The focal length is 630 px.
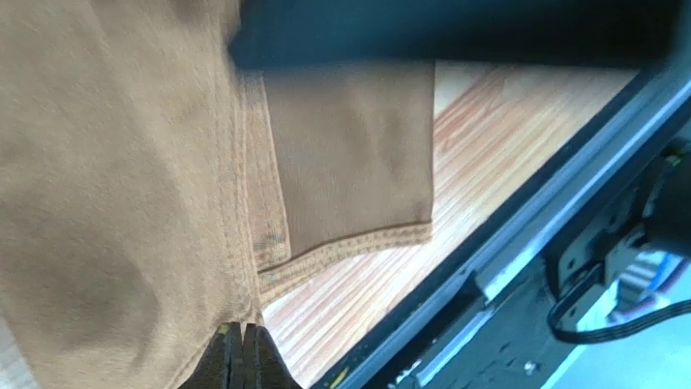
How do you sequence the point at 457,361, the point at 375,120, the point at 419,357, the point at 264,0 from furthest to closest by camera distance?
the point at 457,361, the point at 419,357, the point at 375,120, the point at 264,0

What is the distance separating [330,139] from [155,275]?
7.8cm

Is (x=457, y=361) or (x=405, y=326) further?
(x=457, y=361)

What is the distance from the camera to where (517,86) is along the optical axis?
290 mm

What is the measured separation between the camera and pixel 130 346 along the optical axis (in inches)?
6.70

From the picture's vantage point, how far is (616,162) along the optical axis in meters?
0.380

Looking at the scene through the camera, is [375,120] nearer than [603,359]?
Yes

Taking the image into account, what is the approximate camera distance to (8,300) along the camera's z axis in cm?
14.8

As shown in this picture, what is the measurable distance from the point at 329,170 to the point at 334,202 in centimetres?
1.3

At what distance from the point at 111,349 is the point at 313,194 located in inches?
3.44

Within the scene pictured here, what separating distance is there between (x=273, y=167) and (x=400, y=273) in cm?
9.3

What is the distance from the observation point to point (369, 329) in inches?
10.65

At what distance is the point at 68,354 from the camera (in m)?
0.159

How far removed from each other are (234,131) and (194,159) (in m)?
0.016

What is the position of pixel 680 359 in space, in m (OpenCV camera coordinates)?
(0.308, 0.156, 0.623)

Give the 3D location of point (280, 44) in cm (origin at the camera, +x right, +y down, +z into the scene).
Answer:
(-1.3, -2.9, 12.4)

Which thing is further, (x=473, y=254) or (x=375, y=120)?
(x=473, y=254)

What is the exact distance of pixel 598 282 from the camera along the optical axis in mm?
393

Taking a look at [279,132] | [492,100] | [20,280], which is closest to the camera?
[20,280]

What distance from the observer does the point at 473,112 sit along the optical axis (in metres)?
0.273

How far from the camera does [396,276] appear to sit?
0.271 metres

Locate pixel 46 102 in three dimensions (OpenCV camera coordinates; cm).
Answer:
(-7.1, -2.2, 14.3)

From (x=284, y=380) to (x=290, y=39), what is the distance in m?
0.064
